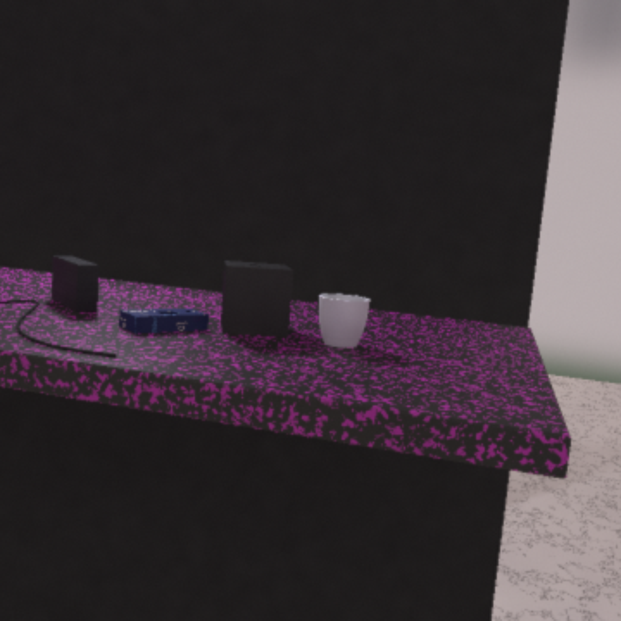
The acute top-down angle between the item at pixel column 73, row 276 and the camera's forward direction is 35°.
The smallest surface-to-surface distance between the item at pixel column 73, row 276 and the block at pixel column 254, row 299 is 14 centimetres.
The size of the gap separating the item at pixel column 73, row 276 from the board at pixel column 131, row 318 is 9 centimetres.
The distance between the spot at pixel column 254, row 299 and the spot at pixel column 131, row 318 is 12 centimetres.
